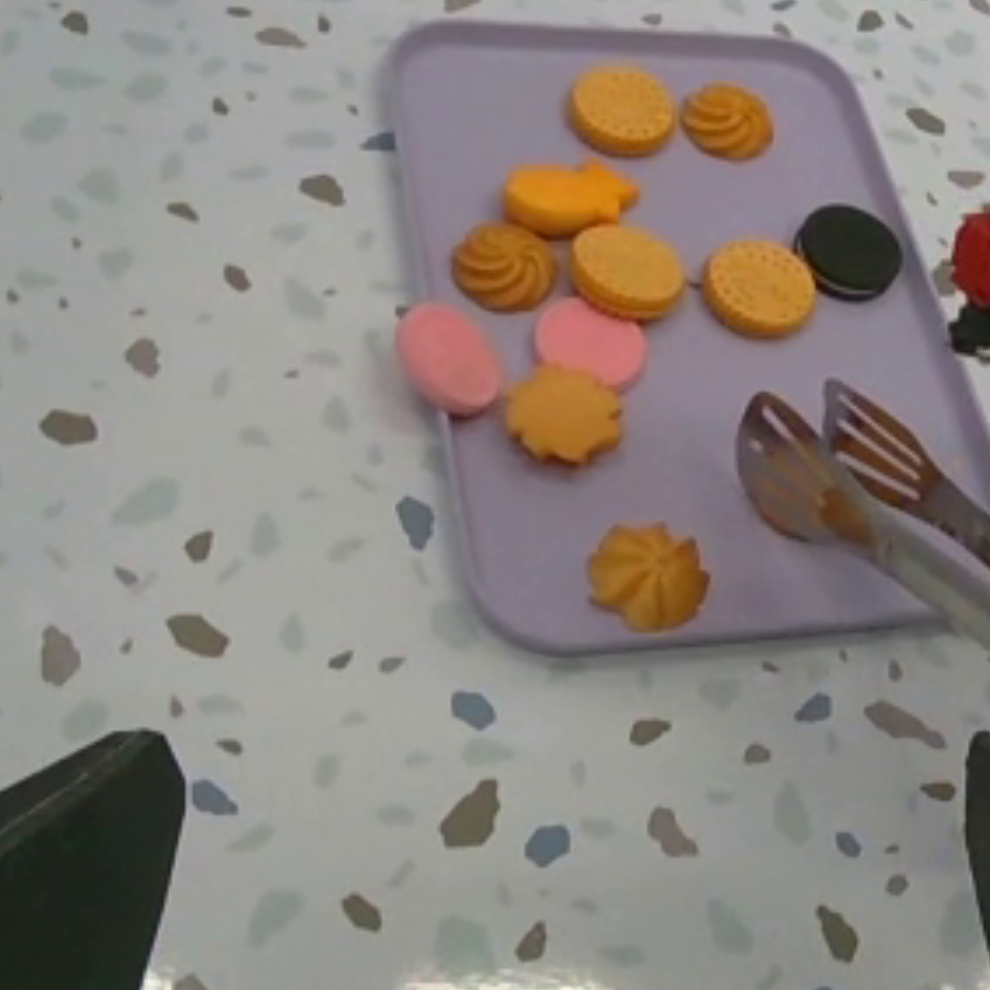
Input: How far away does the black cookie sit from the point where this was shot?
Output: 585 mm
Input: Would a 30 mm slot accommodate the black cookie widthwise? (Y/N)
Output: N
Input: what's the real distance the black cookie seen at column 848, row 243 to the lilac tray seen at column 474, row 92
Output: 177 mm
